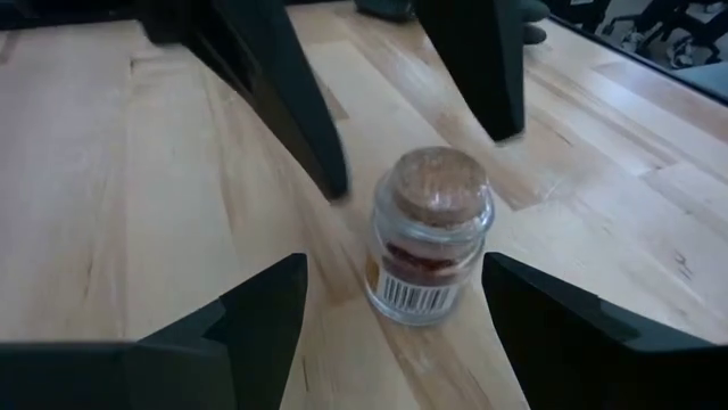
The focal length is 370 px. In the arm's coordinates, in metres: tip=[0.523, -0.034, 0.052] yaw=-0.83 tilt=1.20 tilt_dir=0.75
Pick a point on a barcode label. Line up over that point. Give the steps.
Barcode label: at (415, 300)
Where the gripper would land: (394, 344)
Error right in the picture ≈ 0.006 m
Error up in the picture ≈ 0.005 m
Picture right, in the arm's axes = (cos(yaw), sin(yaw)) = (cos(-0.83), sin(-0.83)) = (0.675, -0.738)
Picture up, in the arm's axes = (-sin(yaw), cos(yaw)) = (0.738, 0.675)
Move = error right * picture right + error up * picture up = 0.006 * (0.675, -0.738) + 0.005 * (0.738, 0.675) = (0.008, -0.001) m
New position = tip + move = (0.523, -0.034) + (0.008, -0.001) = (0.531, -0.035) m
Distance to move = sqrt(0.008^2 + (-0.001)^2) = 0.008 m
Already lined up (within 0.02 m)? 0.008 < 0.02, so yes
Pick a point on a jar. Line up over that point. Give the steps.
Jar: at (433, 201)
Where the gripper would land: (394, 344)
Error right in the picture ≈ 0.009 m
Error up in the picture ≈ 0.012 m
Picture right, in the arm's axes = (cos(yaw), sin(yaw)) = (cos(-0.83), sin(-0.83)) = (0.675, -0.738)
Picture up, in the arm's axes = (-sin(yaw), cos(yaw)) = (0.738, 0.675)
Move = error right * picture right + error up * picture up = 0.009 * (0.675, -0.738) + 0.012 * (0.738, 0.675) = (0.015, 0.001) m
New position = tip + move = (0.523, -0.034) + (0.015, 0.001) = (0.538, -0.033) m
Distance to move = sqrt(0.015^2 + 0.001^2) = 0.015 m
Already lined up (within 0.02 m)? 0.015 < 0.02, so yes
